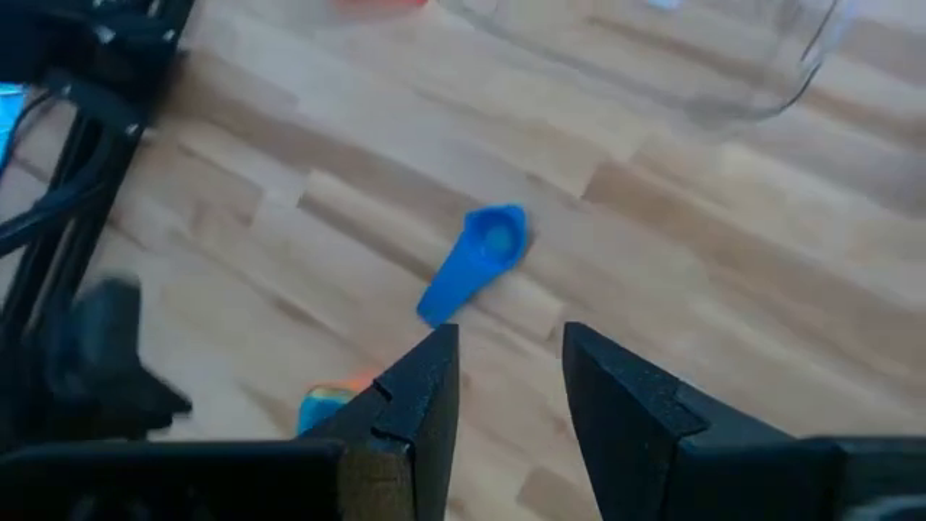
How far left/right must the TCP travel to sit in line with the blue cup located at 470,264?
left: 1.3 centimetres
How far does the arm still need to advance before the fingertips are even with the blue cup located at 470,264?
28.3 centimetres
